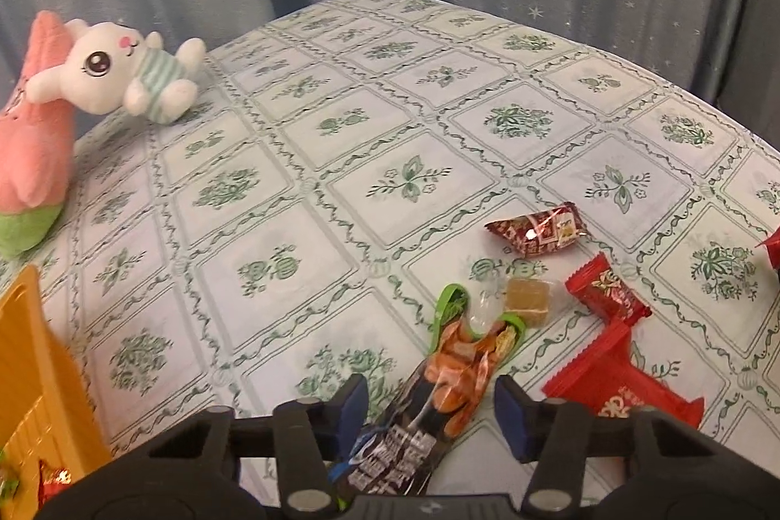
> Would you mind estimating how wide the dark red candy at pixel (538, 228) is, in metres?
0.022 m
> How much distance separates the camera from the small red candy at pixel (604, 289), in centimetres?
17.5 cm
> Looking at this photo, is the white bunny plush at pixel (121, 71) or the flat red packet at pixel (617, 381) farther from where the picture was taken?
The white bunny plush
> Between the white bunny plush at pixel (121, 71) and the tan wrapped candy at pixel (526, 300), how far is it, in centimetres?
40.5 cm
